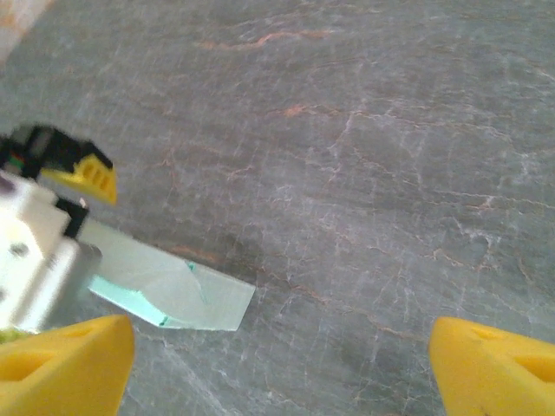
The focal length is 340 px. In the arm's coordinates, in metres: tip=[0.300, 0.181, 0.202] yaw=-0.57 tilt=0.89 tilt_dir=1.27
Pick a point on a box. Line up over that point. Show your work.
Box: pixel (173, 290)
Where the gripper would land: (358, 341)
Offset right in the image ≈ -0.094 m
Offset up in the image ≈ 0.028 m
Image right, in the arm's axes = (cos(yaw), sin(yaw)) = (cos(-0.57), sin(-0.57)) = (0.842, -0.540)
Image up, in the arm's axes = (-sin(yaw), cos(yaw)) = (0.540, 0.842)
Move = offset right × image right + offset up × image up = -0.094 × (0.842, -0.540) + 0.028 × (0.540, 0.842) = (-0.064, 0.074) m
New position = tip + move = (0.300, 0.181) + (-0.064, 0.074) = (0.236, 0.255) m
Distance to move = √((-0.064)² + 0.074²) = 0.098 m
Lined up already (within 0.02 m)? 0.098 ≥ 0.02, so no
